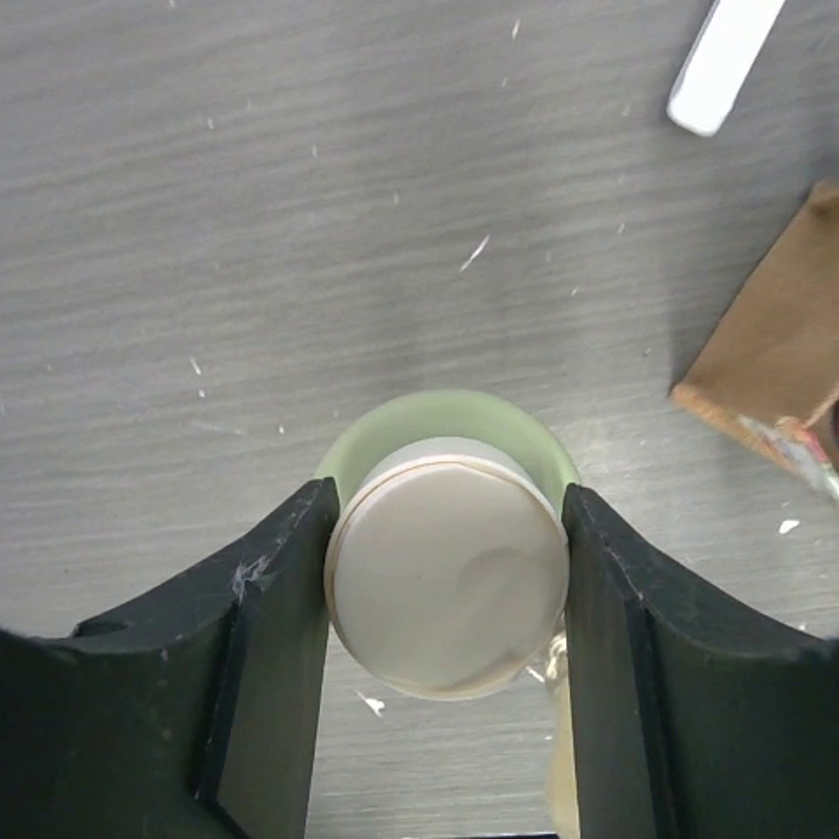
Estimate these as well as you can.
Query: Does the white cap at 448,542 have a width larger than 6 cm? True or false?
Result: False.
